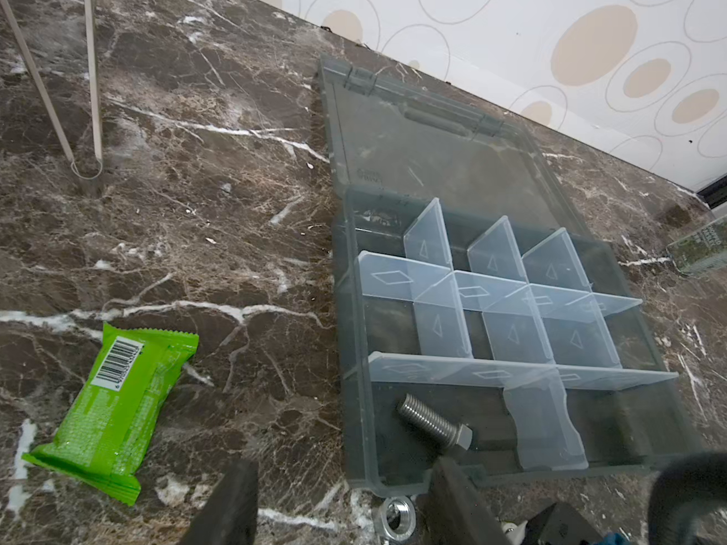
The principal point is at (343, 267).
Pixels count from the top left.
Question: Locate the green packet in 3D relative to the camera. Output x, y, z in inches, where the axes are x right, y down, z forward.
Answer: (-4.6, 3.1, 7.1)

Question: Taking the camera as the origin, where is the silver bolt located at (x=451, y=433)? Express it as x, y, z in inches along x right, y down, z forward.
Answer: (2.9, 4.1, 10.0)

